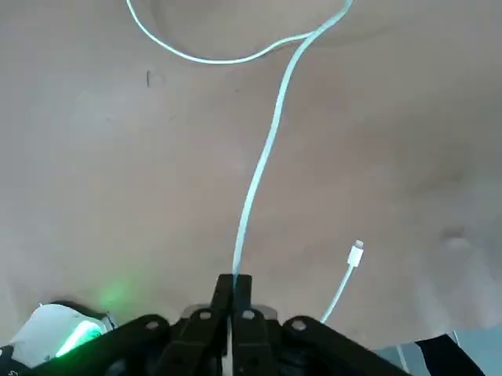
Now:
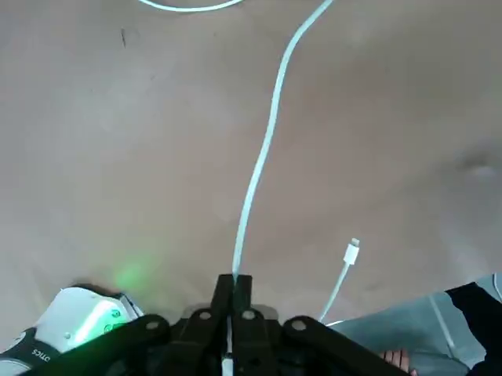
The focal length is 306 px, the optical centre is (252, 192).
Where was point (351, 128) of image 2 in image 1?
[348, 190]
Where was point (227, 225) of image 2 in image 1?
[221, 261]
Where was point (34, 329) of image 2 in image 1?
[11, 347]
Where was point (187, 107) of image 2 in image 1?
[199, 150]
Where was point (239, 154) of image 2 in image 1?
[243, 199]
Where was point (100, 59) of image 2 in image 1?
[120, 94]
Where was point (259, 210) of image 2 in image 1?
[254, 251]
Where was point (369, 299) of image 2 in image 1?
hidden
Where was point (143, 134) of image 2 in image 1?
[152, 168]
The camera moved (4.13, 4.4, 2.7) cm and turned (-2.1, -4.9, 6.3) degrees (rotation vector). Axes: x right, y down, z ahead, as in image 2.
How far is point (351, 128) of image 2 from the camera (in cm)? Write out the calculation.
Match in image 1: (348, 190)
Lens distortion: small
Corrected for the turn = (348, 190) rotated by (2.1, 4.9, -6.3) degrees = (376, 166)
Parallax in y = 166 - 128 = 38 px
Pixels from centre = 166 - 192 = -26 px
Depth = (focal length × move down - pixels from centre × move ahead) / parallax = (306 × 4.4 - (-26) × 2.7) / 38 = (1346.4 - (-70.2)) / 38 = 1416.6 / 38 = 37.3 cm
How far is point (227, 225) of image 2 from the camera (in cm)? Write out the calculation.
Match in image 1: (221, 261)
Lens distortion: small
Corrected for the turn = (221, 261) rotated by (2.1, 4.9, -6.3) degrees = (254, 251)
Parallax in x = 254 - 227 = 27 px
Pixels from centre = 254 - 252 = 2 px
Depth = (focal length × move right - pixels from centre × move ahead) / parallax = (306 × 4.13 - 2 × 2.7) / 27 = (1263.78 - 5.4) / 27 = 1258.38 / 27 = 46.6 cm
